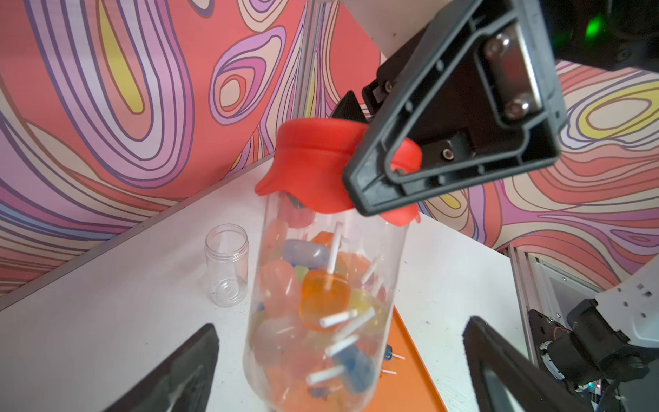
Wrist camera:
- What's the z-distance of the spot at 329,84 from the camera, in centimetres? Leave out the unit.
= 70.2
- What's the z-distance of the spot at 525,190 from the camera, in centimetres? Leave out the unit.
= 59.0
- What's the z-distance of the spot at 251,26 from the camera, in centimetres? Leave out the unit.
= 50.3
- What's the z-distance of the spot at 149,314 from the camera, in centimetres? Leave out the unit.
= 33.4
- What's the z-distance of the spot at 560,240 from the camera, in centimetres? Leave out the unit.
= 60.6
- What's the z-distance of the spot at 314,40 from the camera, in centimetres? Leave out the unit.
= 65.9
